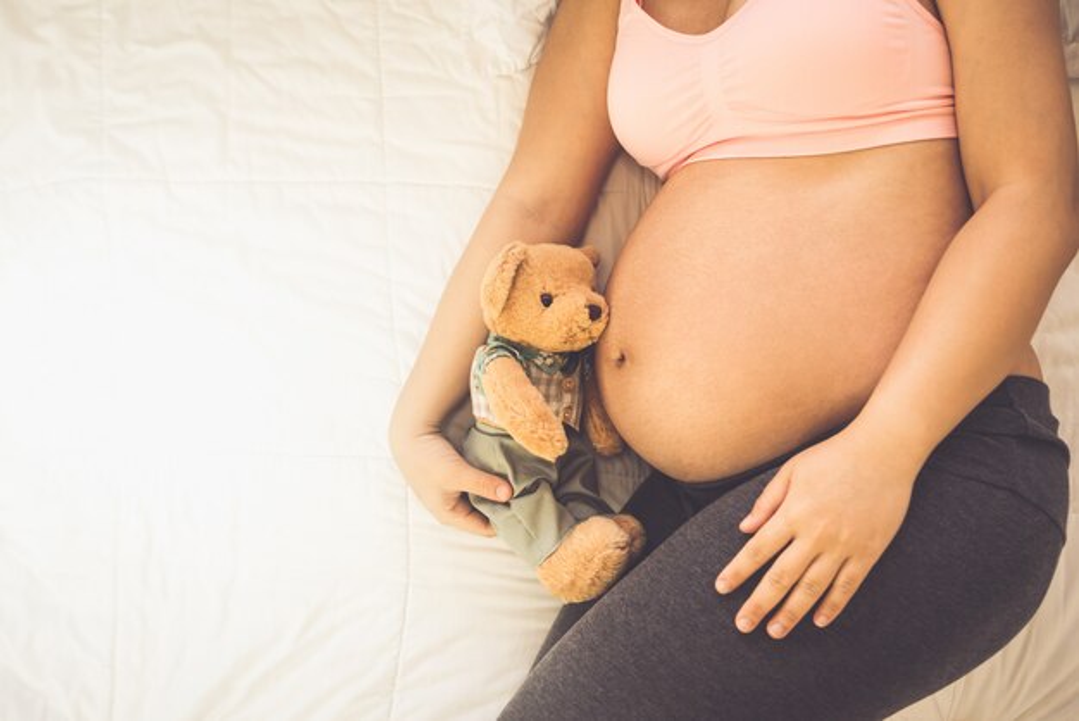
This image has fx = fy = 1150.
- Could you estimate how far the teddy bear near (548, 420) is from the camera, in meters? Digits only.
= 0.953
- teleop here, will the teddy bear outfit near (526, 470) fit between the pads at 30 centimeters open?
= Yes.
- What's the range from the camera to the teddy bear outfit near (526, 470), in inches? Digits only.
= 39.6
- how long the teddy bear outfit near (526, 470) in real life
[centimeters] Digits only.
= 18.8
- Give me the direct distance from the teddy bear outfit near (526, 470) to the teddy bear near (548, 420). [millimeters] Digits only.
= 73
